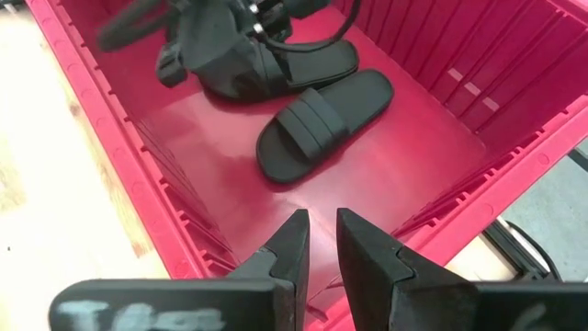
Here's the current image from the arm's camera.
The straight-line distance between the gripper tips and the bin slide at (321, 124) is 0.292m.
